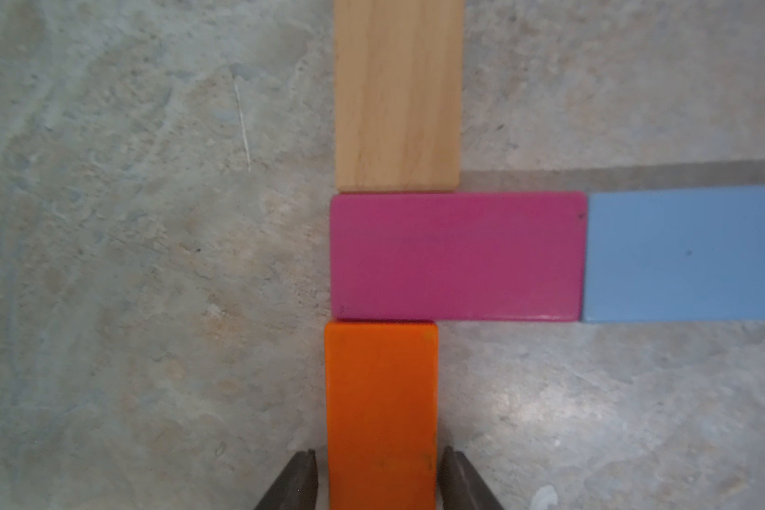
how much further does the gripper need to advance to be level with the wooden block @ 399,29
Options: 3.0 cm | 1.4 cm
3.0 cm
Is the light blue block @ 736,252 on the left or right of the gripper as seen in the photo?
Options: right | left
right
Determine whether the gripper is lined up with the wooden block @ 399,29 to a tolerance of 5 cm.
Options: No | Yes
No
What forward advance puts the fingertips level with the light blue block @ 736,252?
0.6 cm.
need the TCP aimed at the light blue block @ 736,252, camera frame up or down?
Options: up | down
up
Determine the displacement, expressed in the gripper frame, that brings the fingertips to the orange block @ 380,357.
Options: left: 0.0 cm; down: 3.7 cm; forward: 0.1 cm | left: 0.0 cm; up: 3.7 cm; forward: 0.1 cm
left: 0.0 cm; up: 3.7 cm; forward: 0.1 cm
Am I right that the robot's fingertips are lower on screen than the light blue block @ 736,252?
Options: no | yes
yes
